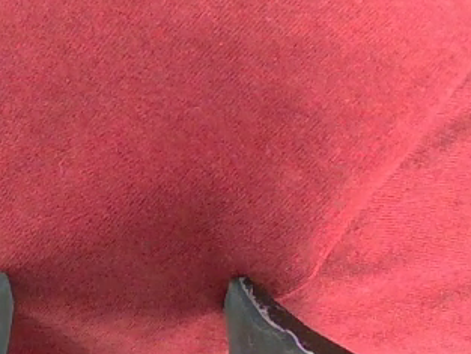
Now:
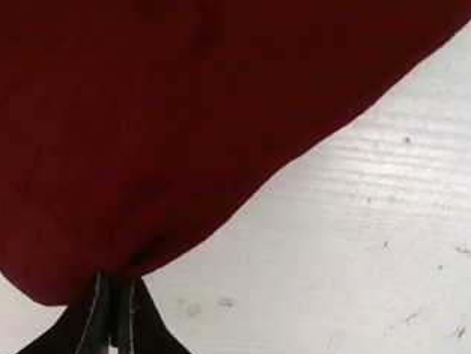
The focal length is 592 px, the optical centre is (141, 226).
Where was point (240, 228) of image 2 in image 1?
out of view
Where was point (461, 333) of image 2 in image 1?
out of view
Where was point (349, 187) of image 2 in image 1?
out of view
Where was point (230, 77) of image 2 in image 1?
out of view
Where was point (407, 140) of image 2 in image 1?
out of view
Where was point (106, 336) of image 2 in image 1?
on the gripper
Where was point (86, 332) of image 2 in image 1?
on the gripper
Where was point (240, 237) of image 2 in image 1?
out of view
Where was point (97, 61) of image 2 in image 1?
out of view
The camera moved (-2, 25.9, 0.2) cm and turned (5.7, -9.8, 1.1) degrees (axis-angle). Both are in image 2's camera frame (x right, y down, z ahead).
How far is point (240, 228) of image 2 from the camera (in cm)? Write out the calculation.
Same point in image 1: out of view, so can't triangulate
Depth by eye: about 24.8 cm
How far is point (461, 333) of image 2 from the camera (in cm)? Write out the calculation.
Same point in image 1: out of view, so can't triangulate
Depth by eye: about 25.1 cm
